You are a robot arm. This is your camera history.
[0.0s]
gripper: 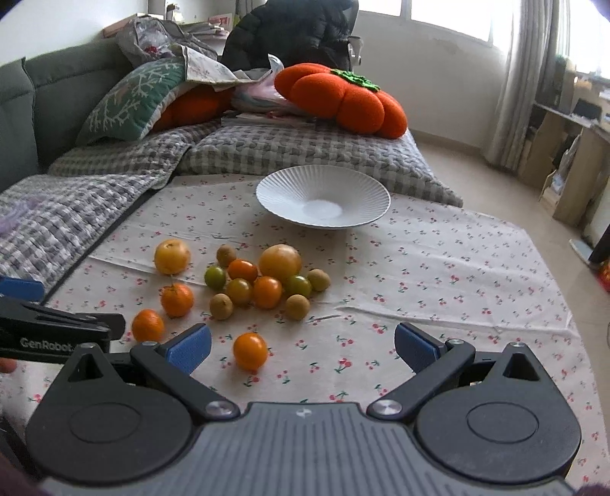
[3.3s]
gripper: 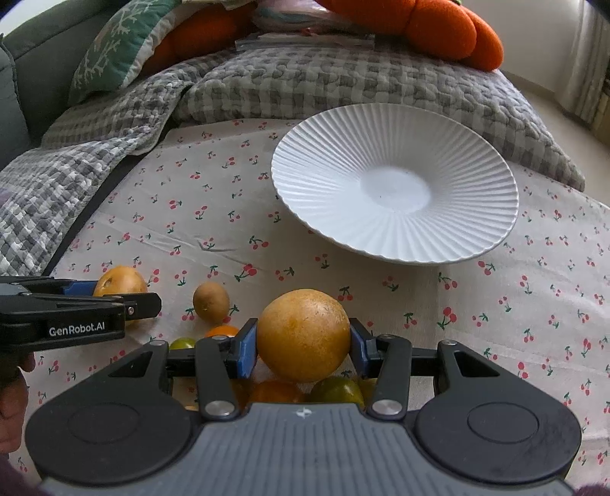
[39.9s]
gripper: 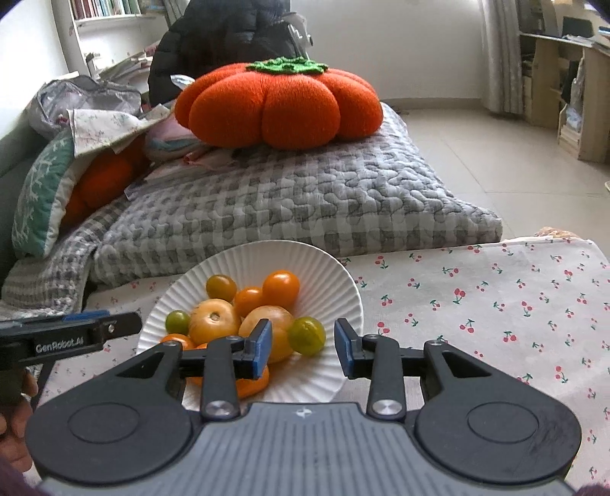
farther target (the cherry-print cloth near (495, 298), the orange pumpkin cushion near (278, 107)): The orange pumpkin cushion.
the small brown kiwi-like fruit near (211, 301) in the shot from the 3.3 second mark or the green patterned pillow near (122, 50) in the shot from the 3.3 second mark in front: The small brown kiwi-like fruit.
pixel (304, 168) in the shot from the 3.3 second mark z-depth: 237 mm.
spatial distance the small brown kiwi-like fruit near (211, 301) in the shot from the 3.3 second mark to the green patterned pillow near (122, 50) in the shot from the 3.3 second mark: 492 mm.
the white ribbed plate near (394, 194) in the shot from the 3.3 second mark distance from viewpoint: 242 mm.
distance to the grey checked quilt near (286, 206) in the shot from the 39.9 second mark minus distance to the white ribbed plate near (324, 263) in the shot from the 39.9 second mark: 67 mm.
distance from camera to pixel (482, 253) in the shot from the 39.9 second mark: 272 mm.
